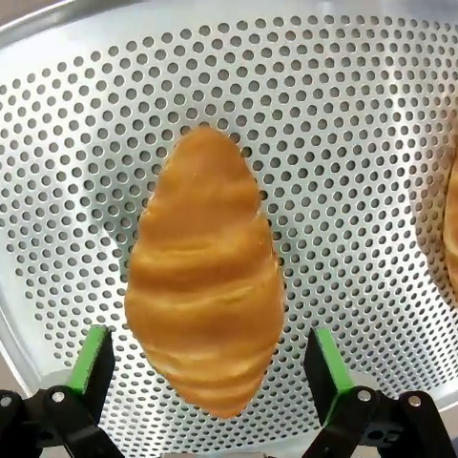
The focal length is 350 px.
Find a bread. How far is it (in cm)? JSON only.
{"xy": [203, 302], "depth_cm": 12.5}
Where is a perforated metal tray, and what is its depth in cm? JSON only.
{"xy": [52, 119], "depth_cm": 13.9}
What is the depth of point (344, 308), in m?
0.18
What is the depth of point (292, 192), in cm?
15.7
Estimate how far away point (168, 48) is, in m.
0.13
